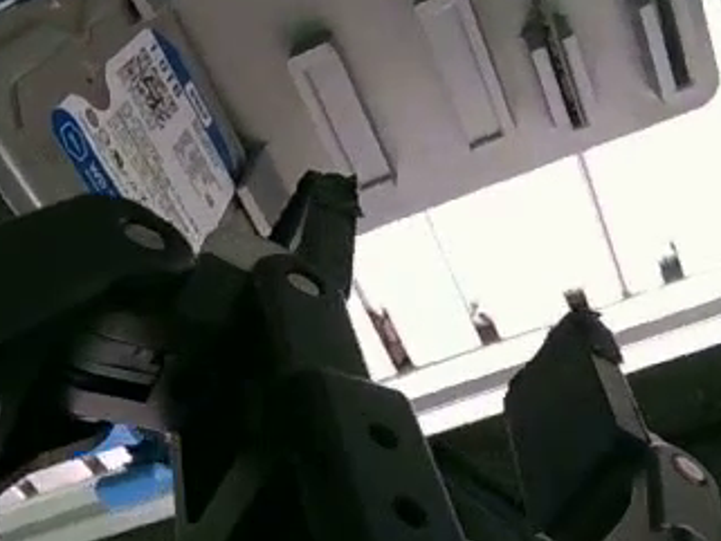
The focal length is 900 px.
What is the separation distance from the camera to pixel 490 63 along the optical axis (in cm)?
30.9

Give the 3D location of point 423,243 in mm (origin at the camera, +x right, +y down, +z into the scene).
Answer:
(26, -11, 362)

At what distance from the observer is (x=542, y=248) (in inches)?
14.21

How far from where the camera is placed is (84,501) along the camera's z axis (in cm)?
43.7

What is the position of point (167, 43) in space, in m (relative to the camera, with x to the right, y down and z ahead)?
(-0.063, -0.074, 0.300)

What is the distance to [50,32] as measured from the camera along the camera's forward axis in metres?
0.230

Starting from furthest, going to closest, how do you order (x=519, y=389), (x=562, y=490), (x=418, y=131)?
(x=418, y=131) > (x=519, y=389) > (x=562, y=490)

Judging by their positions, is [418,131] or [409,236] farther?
[409,236]

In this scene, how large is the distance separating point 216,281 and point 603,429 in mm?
58

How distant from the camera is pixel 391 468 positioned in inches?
3.20

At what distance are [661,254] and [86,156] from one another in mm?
236

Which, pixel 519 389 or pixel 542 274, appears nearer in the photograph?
pixel 519 389

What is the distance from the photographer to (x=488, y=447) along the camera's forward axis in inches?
55.55

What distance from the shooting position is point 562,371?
0.469 feet

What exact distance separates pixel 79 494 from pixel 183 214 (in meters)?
0.228

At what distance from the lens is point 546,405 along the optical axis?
142 millimetres

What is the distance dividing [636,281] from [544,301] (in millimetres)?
38

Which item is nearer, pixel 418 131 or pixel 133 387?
pixel 133 387

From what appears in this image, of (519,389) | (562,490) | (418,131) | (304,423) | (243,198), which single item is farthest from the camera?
(418,131)

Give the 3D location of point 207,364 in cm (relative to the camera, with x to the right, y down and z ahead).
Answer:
(-1.8, 1.1, 10.6)

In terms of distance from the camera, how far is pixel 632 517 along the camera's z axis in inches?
4.31

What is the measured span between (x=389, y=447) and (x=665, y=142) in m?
0.283
